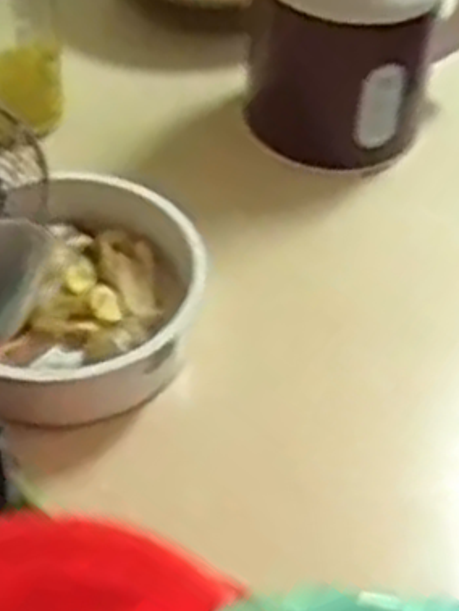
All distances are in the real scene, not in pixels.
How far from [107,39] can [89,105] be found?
156 mm

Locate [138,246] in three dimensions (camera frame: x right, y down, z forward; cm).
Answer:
(-6.6, -4.3, 81.5)

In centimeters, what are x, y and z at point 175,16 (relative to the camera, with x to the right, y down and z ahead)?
(-5.0, -27.0, 105.2)

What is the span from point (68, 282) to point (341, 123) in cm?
27.9

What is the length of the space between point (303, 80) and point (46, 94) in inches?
8.22

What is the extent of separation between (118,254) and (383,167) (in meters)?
0.25

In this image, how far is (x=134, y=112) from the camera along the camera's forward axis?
955mm

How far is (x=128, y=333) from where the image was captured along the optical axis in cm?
74.9

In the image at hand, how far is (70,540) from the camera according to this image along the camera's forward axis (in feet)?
1.59

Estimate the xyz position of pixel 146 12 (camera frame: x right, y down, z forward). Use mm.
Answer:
(-79, -280, 1071)

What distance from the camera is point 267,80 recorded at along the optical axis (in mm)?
924

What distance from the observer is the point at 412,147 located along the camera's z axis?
0.93 m

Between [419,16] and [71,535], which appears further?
[419,16]

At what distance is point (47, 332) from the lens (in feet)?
2.52

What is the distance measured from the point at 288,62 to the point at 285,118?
58 mm

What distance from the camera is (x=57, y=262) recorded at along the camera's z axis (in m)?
0.80

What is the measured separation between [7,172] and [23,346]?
37.9 centimetres

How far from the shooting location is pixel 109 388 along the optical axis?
2.372 ft

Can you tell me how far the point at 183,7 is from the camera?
3.404 feet

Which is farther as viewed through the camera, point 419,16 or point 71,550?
point 419,16
